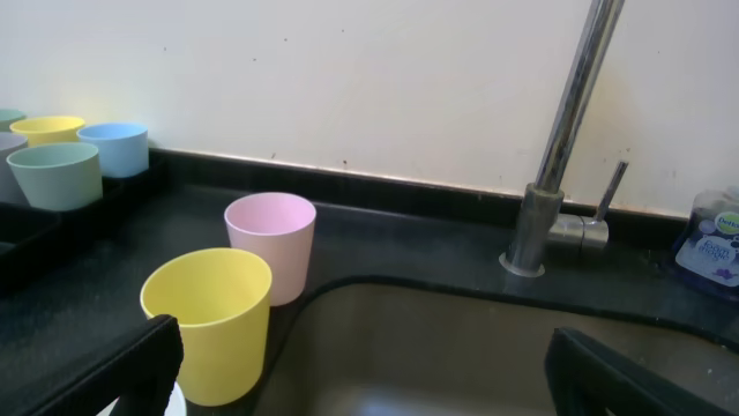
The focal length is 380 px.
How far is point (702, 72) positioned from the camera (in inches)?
15.83

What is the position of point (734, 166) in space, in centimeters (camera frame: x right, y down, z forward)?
(42.8, -5.2, 43.8)

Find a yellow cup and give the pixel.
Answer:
(214, 321)

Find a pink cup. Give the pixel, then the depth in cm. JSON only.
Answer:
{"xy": [271, 244], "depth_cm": 29.7}

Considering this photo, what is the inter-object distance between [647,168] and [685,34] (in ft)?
0.480

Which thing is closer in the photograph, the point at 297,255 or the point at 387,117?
the point at 297,255

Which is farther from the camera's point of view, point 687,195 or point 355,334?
point 687,195

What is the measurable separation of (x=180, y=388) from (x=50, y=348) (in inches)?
4.64

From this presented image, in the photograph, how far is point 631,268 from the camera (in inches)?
17.17

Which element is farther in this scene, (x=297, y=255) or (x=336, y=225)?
(x=336, y=225)

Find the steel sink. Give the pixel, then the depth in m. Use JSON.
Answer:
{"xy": [463, 346], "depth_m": 0.322}

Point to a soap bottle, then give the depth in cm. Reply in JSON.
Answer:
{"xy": [714, 242], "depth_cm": 39.3}

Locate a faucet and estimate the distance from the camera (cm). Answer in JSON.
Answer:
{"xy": [567, 150], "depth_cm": 35.0}

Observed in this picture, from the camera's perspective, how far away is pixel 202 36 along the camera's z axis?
456 millimetres

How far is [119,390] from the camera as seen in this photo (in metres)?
0.074

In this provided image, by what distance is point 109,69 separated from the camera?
0.493 meters

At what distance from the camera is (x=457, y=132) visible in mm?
464

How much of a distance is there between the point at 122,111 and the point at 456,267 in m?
0.489

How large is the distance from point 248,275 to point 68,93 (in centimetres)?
46.3

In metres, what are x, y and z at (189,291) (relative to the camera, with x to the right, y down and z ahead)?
(-0.124, 0.056, 0.262)

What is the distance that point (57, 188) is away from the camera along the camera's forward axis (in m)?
0.374

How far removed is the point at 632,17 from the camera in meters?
0.389
